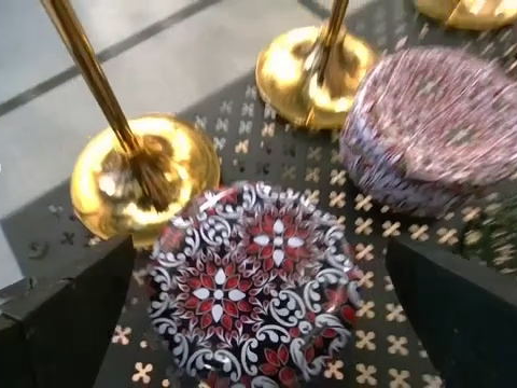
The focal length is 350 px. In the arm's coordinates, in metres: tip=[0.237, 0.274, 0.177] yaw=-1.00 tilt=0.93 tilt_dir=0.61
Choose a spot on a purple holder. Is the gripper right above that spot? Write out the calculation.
Purple holder: at (438, 123)
Spot straight below the gripper: (262, 258)
Gap right in the picture ≈ 0.063 m
Gap up in the picture ≈ 0.044 m
Picture right, in the arm's axes = (cos(yaw), sin(yaw)) = (cos(-1.00), sin(-1.00)) = (0.540, -0.841)
Picture up, in the arm's axes = (-sin(yaw), cos(yaw)) = (0.841, 0.540)
Move = gap right × picture right + gap up × picture up = 0.063 × (0.540, -0.841) + 0.044 × (0.841, 0.540) = (0.071, -0.029) m
Target = tip + move = (0.237, 0.274) + (0.071, -0.029) = (0.308, 0.245) m
Length of the move = √(0.071² + (-0.029)²) = 0.077 m
Lined up (within 0.02 m)? 0.077 ≥ 0.02, so no
